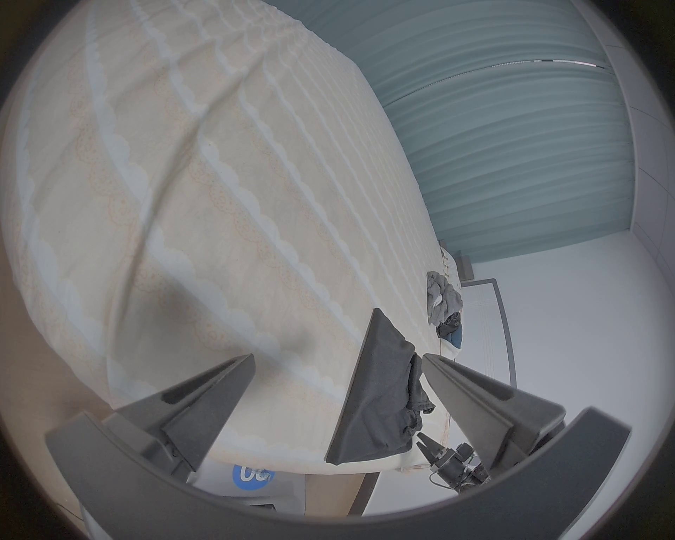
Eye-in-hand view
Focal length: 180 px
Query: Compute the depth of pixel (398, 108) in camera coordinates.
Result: Around 102.4 cm
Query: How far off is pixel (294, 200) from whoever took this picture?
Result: Around 18.2 cm
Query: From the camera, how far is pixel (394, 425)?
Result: Around 24.8 cm
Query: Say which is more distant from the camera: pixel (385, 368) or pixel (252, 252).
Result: Pixel (385, 368)
